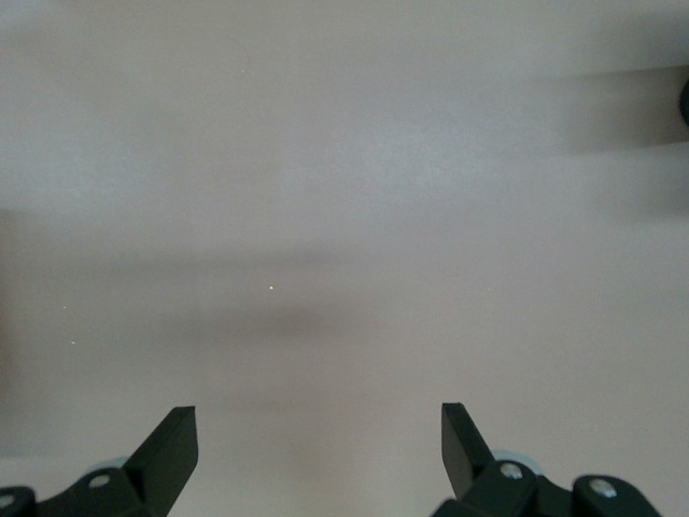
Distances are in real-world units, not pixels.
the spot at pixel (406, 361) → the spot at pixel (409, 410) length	7.8 cm
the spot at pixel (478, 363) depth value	60.4 cm
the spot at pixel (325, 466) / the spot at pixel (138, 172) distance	51.4 cm
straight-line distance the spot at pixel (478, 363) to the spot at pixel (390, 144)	33.6 cm
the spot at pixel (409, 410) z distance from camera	61.8 cm
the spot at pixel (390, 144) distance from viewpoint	56.4 cm
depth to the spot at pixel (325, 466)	63.6 cm
